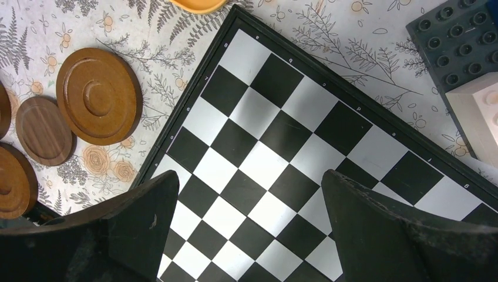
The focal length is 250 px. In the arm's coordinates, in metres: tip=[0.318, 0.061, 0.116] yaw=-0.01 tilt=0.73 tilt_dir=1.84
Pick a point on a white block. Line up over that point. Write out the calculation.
White block: at (481, 117)
Going straight down, the gripper lands at: (274, 146)
Error right in the picture ≈ 0.147 m
Error up in the picture ≈ 0.030 m
Picture right, in the arm's axes = (cos(yaw), sin(yaw)) = (cos(-0.01), sin(-0.01)) = (1.000, -0.010)
Picture up, in the arm's axes = (-sin(yaw), cos(yaw)) = (0.010, 1.000)
Move = error right × picture right + error up × picture up = 0.147 × (1.000, -0.010) + 0.030 × (0.010, 1.000) = (0.147, 0.029) m
New position = tip + move = (0.318, 0.061) + (0.147, 0.029) = (0.465, 0.090) m
Distance to move = √(0.147² + 0.029²) = 0.150 m
Lined up already (within 0.02 m)? 0.150 ≥ 0.02, so no
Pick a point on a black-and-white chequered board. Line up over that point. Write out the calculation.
Black-and-white chequered board: at (293, 135)
Going straight down, the gripper lands at: (274, 146)
Error right in the picture ≈ 0.017 m
Error up in the picture ≈ 0.011 m
Picture right, in the arm's axes = (cos(yaw), sin(yaw)) = (cos(-0.01), sin(-0.01)) = (1.000, -0.010)
Picture up, in the arm's axes = (-sin(yaw), cos(yaw)) = (0.010, 1.000)
Move = error right × picture right + error up × picture up = 0.017 × (1.000, -0.010) + 0.011 × (0.010, 1.000) = (0.017, 0.011) m
New position = tip + move = (0.318, 0.061) + (0.017, 0.011) = (0.335, 0.072) m
Distance to move = √(0.017² + 0.011²) = 0.02025 m
Lined up already (within 0.02 m)? 0.02025 ≥ 0.02, so no
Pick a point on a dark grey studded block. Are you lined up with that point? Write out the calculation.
Dark grey studded block: at (458, 35)
Going straight down, the gripper lands at: (274, 146)
Error right in the picture ≈ 0.140 m
Error up in the picture ≈ 0.091 m
Picture right, in the arm's axes = (cos(yaw), sin(yaw)) = (cos(-0.01), sin(-0.01)) = (1.000, -0.010)
Picture up, in the arm's axes = (-sin(yaw), cos(yaw)) = (0.010, 1.000)
Move = error right × picture right + error up × picture up = 0.140 × (1.000, -0.010) + 0.091 × (0.010, 1.000) = (0.141, 0.090) m
New position = tip + move = (0.318, 0.061) + (0.141, 0.090) = (0.459, 0.151) m
Distance to move = √(0.141² + 0.090²) = 0.167 m
Lined up (within 0.02 m)? 0.167 ≥ 0.02, so no
